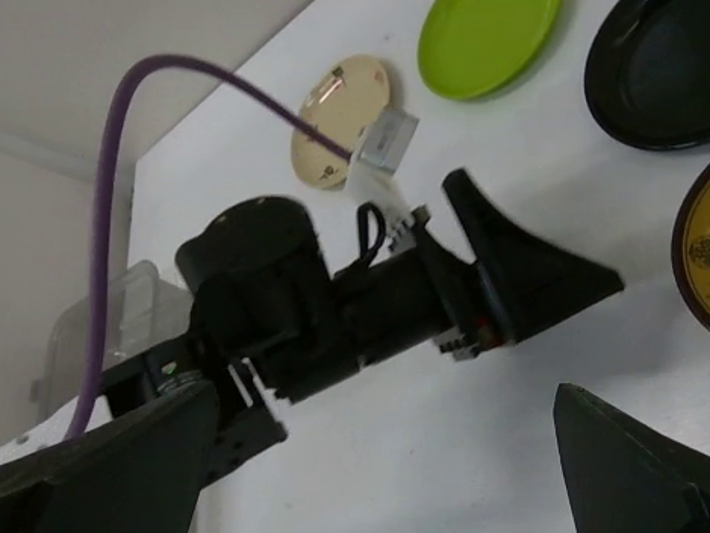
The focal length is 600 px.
the black plate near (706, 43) distance (gripper tips) (millimetres) = 385
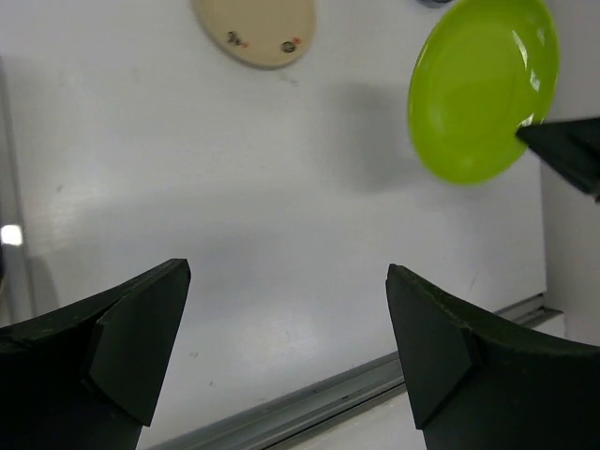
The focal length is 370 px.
the lime green plate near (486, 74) distance (gripper tips) (millimetres) = 273
